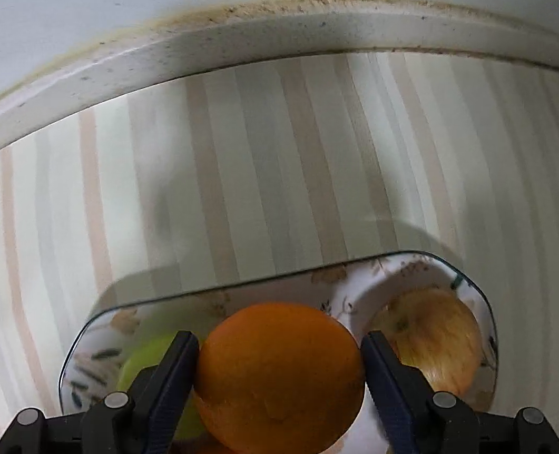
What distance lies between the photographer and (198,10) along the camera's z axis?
155mm

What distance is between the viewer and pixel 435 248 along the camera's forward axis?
195 mm

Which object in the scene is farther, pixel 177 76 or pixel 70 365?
pixel 177 76

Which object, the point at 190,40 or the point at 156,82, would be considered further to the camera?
the point at 156,82

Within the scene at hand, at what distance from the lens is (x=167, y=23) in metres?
0.155

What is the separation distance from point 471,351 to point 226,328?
0.368 feet

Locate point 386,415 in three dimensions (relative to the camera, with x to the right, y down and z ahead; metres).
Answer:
(0.032, 0.056, 0.081)

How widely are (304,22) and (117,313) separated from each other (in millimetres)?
202

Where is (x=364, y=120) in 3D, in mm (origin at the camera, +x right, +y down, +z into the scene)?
(56, -71, 201)

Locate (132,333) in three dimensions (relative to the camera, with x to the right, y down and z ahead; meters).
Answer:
(-0.084, 0.060, 0.163)

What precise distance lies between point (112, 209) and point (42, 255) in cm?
6.6

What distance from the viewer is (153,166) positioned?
0.624ft

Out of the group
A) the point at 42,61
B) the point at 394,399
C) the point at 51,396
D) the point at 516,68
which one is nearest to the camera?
the point at 394,399

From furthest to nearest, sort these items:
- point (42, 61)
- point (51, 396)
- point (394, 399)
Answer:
point (51, 396)
point (42, 61)
point (394, 399)

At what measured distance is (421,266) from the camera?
0.548ft

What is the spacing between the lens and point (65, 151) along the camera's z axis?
18.7 centimetres

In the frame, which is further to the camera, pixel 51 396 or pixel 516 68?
pixel 516 68

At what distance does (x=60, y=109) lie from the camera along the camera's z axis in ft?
0.586

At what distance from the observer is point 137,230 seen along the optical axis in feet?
0.609

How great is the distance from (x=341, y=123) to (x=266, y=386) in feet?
0.546

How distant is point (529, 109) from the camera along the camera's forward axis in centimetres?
21.6

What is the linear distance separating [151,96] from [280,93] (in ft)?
0.283

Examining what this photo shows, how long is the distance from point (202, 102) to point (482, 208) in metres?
0.208
